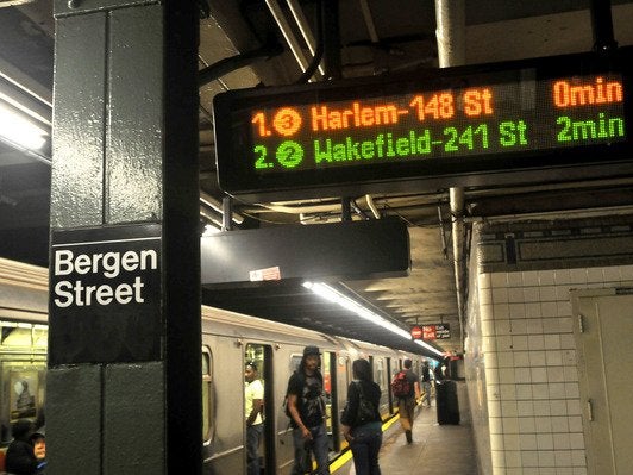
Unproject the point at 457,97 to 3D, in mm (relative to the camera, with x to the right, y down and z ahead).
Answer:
(537, -535, 2463)

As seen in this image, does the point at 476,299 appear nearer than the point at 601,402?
No

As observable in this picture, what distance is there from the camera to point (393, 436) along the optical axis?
13957 mm

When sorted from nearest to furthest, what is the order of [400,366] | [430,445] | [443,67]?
1. [443,67]
2. [430,445]
3. [400,366]

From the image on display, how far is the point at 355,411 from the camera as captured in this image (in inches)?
259

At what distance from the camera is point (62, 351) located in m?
1.92

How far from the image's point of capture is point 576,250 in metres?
5.40

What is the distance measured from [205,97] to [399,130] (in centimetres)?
177

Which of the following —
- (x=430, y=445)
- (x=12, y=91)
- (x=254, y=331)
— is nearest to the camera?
(x=12, y=91)

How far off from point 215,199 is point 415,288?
7572mm

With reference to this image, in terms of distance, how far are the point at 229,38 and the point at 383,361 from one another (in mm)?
16789

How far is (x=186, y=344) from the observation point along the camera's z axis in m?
2.01

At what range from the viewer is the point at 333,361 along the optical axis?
12.2 m

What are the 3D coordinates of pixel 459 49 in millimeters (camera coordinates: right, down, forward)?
(615, -806, 2771)

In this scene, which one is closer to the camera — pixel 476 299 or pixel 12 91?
pixel 12 91

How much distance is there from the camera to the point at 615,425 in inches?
199

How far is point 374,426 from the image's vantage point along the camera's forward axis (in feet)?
21.6

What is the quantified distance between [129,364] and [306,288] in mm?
7115

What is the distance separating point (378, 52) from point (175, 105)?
1923mm

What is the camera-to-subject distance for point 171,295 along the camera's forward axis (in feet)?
6.36

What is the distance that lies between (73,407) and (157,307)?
38 centimetres

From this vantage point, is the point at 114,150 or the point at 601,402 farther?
the point at 601,402

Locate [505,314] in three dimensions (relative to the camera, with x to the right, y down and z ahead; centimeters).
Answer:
(156, 64, 534)
